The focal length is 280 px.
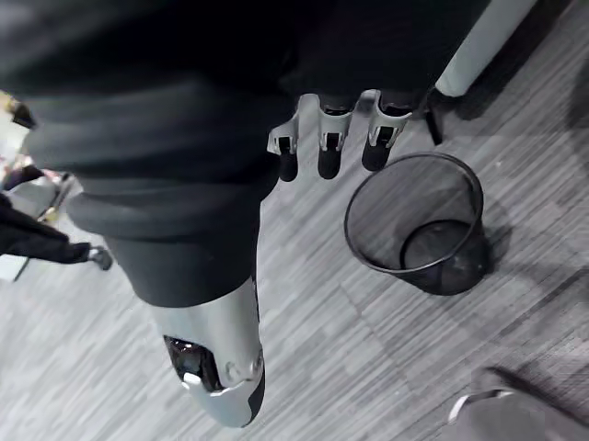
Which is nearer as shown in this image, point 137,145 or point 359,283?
point 137,145

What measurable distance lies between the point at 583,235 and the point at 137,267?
72.2 cm

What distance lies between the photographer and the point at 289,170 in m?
0.165

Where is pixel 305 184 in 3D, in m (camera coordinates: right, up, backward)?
(0.065, 0.168, -0.998)

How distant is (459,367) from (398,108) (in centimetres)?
60.2

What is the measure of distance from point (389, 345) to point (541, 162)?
51.0cm

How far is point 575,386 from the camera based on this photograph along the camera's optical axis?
42.5 centimetres

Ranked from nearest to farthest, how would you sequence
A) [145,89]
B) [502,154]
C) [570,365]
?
[145,89]
[570,365]
[502,154]

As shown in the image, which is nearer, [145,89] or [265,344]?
[145,89]

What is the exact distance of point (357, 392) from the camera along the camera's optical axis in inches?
24.40

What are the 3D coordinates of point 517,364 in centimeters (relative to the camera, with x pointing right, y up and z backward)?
(40.7, -23.7, -48.3)

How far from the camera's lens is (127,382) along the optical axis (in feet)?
3.842

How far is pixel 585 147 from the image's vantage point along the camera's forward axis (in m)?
0.540

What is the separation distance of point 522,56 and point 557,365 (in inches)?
28.34

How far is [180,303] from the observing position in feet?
0.238

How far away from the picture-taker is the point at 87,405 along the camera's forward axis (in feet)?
4.197

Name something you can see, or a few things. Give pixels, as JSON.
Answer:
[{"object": "bin", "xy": [418, 226]}]

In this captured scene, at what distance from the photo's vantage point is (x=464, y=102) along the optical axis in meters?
0.738
